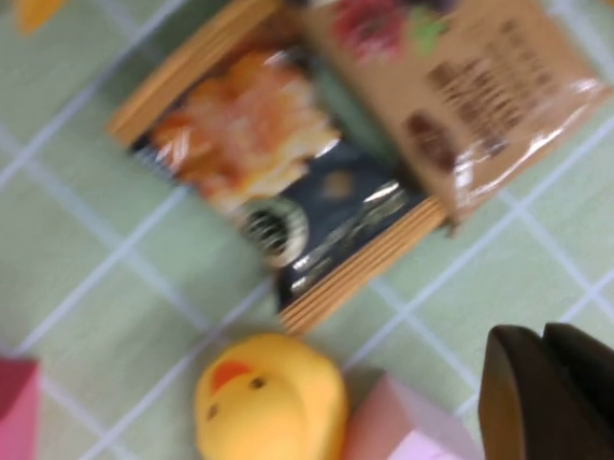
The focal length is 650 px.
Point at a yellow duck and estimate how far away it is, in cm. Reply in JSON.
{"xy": [270, 398], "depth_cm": 17.7}
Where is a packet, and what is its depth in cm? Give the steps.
Pixel: (230, 120)
Edge pixels: (181, 47), (368, 279)
Apparent span = √((368 − 181)² + (279 − 47)²) = 298 px
Physical span ≈ 8.7 cm
Depth = focal length × physical span / apparent span = 650 × 8.7 / 298 = 19.0 cm
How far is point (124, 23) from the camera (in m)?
0.196
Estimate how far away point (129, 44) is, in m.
0.197
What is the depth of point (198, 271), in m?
0.211
